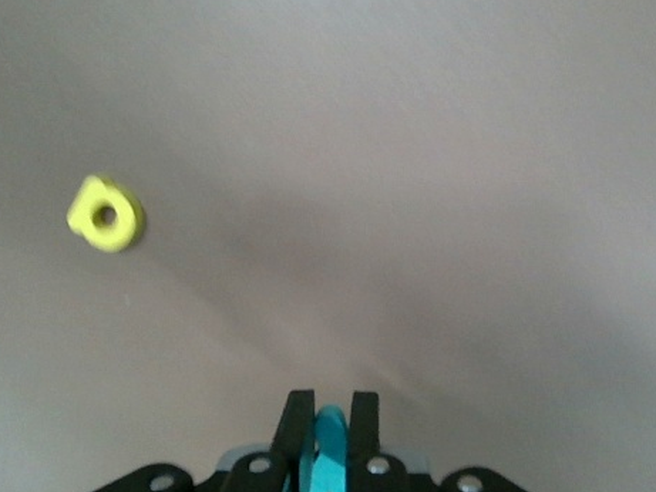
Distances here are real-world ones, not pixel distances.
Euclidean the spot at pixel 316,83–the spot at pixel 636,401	0.17 m
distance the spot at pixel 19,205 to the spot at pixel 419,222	0.16 m
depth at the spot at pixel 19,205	0.23 m
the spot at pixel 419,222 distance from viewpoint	0.21 m
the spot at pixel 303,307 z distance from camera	0.22 m
